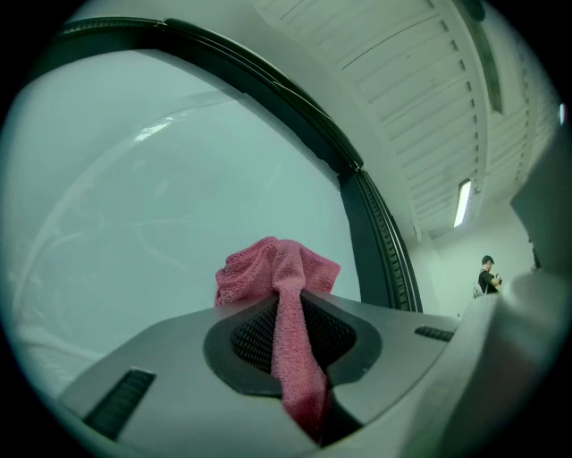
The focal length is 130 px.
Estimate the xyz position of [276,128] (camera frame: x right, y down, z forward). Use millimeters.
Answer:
(-27, -251, 300)

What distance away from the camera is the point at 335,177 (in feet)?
1.510

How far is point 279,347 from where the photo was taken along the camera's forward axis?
0.272 ft

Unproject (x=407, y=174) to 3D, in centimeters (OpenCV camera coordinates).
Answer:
(158.5, -68.6, 137.2)

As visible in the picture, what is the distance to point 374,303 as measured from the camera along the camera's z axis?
0.201 m

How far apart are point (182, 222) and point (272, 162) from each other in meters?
0.172

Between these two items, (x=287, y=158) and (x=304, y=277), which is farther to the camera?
(x=287, y=158)

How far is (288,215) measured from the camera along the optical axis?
0.180 metres

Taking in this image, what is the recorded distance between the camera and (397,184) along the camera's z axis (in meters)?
1.497

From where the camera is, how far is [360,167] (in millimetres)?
435

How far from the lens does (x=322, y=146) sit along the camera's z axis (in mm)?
400

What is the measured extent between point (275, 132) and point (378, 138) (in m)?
1.479

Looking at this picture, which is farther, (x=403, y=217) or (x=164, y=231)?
(x=403, y=217)

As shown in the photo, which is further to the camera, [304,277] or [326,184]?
[326,184]

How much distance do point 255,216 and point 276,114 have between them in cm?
37.4

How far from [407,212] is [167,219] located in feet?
8.966

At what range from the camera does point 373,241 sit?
0.869ft

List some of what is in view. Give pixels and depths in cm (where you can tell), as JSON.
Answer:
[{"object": "pink cloth", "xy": [278, 290], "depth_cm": 10.6}, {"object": "person", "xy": [488, 273]}]
